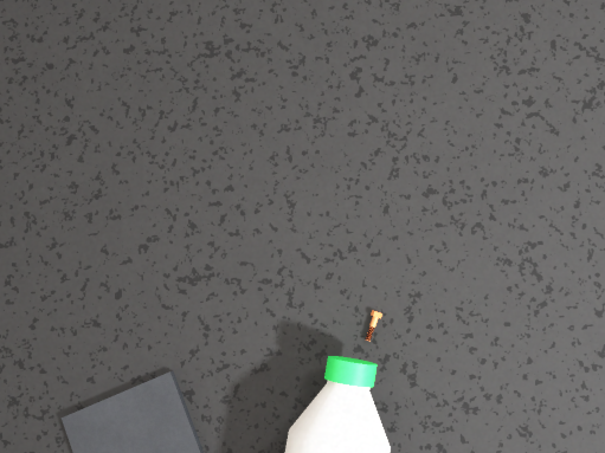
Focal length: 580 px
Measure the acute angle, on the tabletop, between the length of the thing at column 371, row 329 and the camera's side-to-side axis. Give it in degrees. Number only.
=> 70
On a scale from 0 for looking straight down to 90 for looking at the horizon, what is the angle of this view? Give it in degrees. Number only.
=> 11
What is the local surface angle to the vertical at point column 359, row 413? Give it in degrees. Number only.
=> 49
